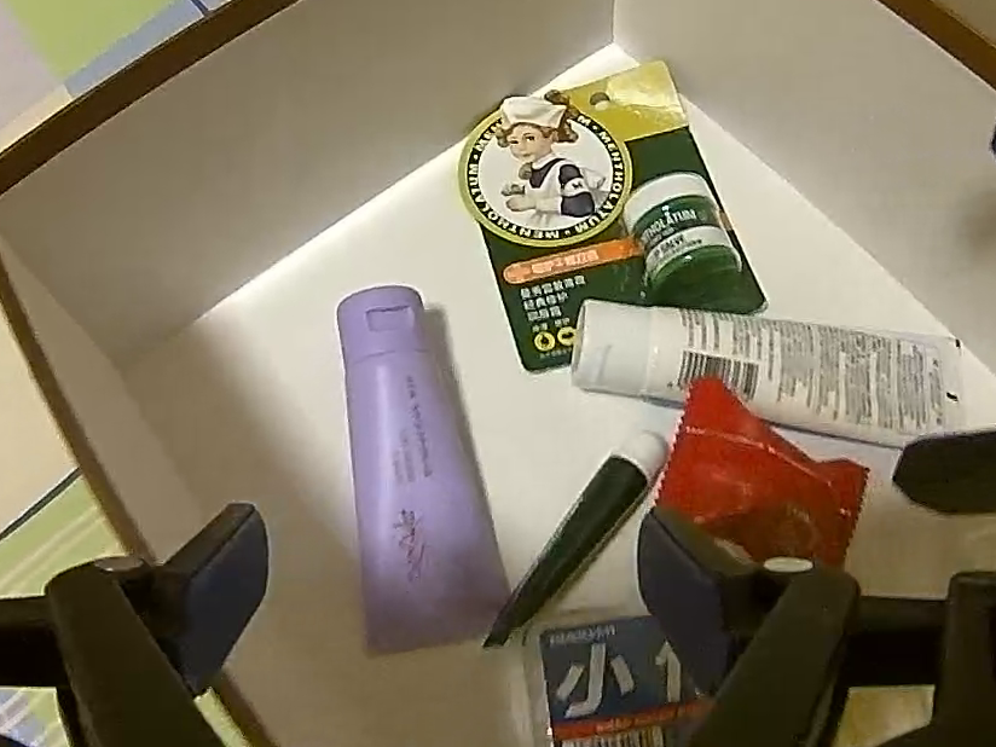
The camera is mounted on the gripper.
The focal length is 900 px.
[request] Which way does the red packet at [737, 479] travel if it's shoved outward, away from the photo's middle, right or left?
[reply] right
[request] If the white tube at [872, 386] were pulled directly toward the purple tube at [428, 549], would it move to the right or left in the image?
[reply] left
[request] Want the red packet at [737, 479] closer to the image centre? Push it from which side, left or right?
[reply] right
